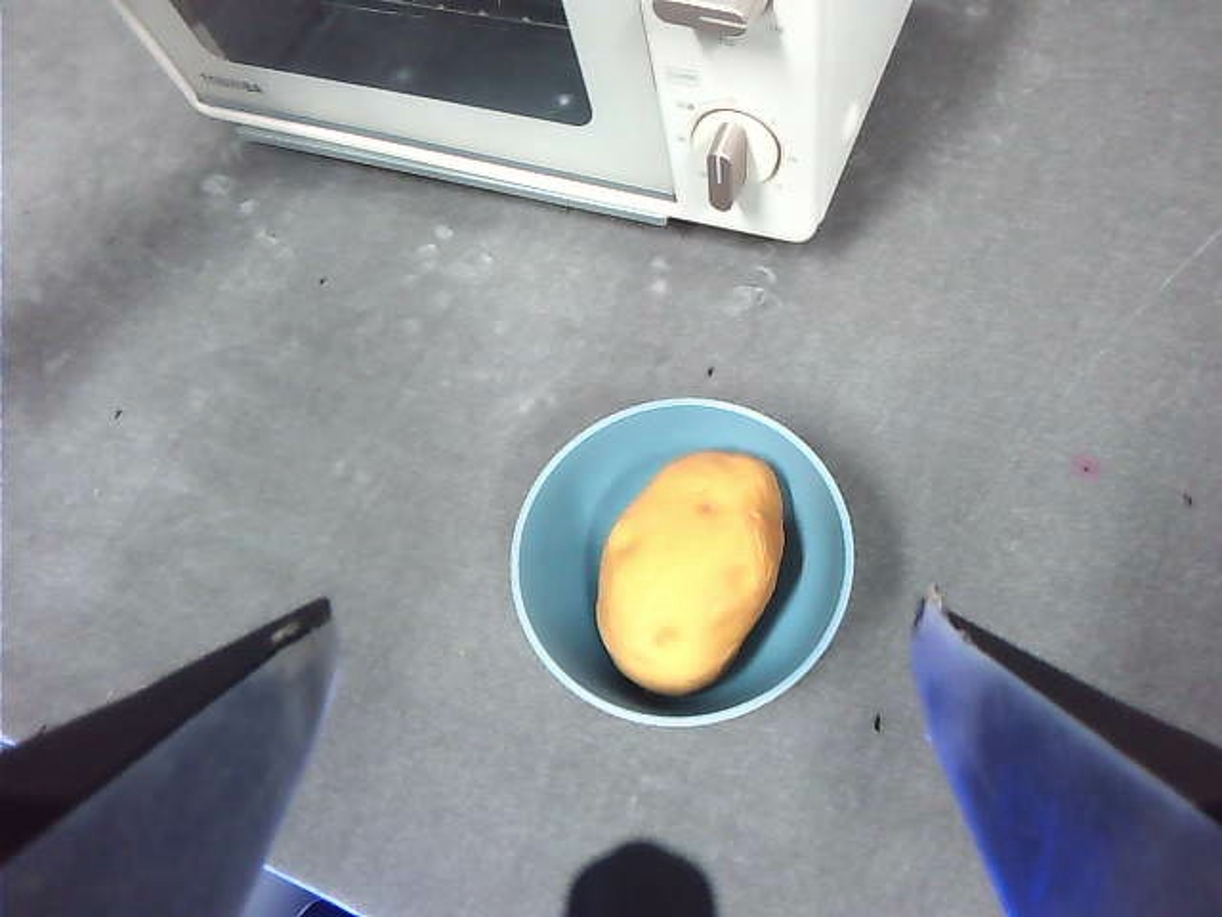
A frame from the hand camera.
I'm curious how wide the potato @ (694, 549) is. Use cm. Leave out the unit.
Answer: 6.0
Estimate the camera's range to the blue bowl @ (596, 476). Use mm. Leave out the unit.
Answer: 343
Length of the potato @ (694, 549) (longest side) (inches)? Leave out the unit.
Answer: 3.6
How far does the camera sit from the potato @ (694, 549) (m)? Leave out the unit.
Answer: 0.298
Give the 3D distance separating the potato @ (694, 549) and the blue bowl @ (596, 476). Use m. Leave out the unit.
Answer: 0.062
